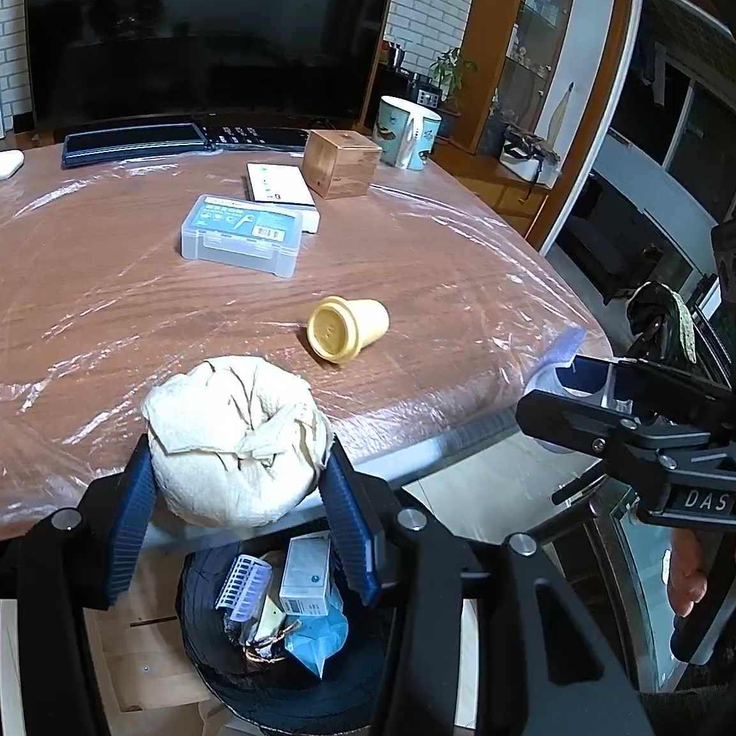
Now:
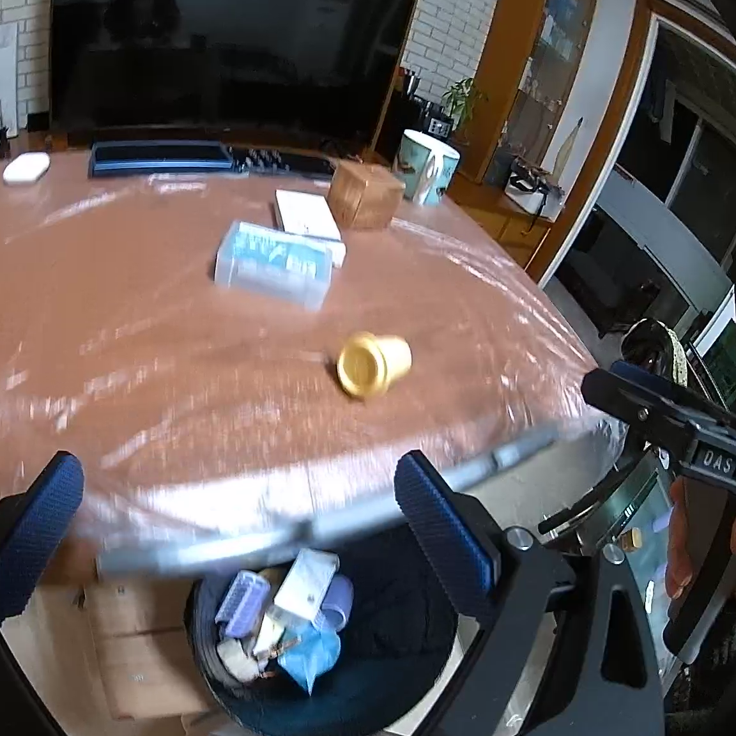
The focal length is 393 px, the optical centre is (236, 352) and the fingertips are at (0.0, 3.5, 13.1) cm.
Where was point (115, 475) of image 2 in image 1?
[77, 452]
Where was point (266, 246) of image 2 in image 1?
[232, 215]
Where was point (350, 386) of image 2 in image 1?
[322, 352]
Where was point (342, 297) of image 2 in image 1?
[316, 263]
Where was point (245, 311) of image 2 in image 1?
[213, 284]
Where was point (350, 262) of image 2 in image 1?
[325, 228]
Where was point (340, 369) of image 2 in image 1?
[311, 336]
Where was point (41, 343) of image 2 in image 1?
[10, 331]
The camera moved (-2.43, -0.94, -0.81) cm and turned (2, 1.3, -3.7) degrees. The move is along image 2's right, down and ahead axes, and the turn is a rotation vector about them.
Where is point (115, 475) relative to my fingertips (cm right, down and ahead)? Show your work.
In image 1: (77, 452)
Lens distortion: too large to triangulate
Depth by eye ≈ 17.4 cm
Right of the camera ≈ -5.7 cm
Down from the camera ≈ 5.8 cm
Offset = (right, down, depth) − fingertips = (-5.7, 5.8, 17.4) − (0.0, 3.5, 13.1) = (-5.7, 2.3, 4.3) cm
Between the fingers? no
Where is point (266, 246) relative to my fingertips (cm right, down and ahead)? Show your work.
In image 1: (232, 215)
Lens distortion: small
Corrected for the turn = (232, 215) rotated by (-2, -1.3, 3.7) degrees = (231, 230)
Shift in x = 231 − 266 = -35 px
Pixels from centre = 231 − 236 = -5 px
Depth = (focal length × move right − pixels from centre × move ahead) / shift = (393 × (-2.43) − (-5) × (-0.81)) / (-35) = (-954.99 − 4.05) / (-35) = -959.04 / (-35) = 27.4 cm
Right of the camera = (x − centre x) × depth / focal length = (266 − 236) × 27.4 / 393 = 2.1 cm
Down from the camera = (y − centre y) × depth / focal length = (246 − 352) × 27.4 / 393 = -7.4 cm
Offset = (right, down, depth) − fingertips = (2.1, -7.4, 27.4) − (0.0, 3.5, 13.1) = (2.1, -10.9, 14.3) cm
Between the fingers? no
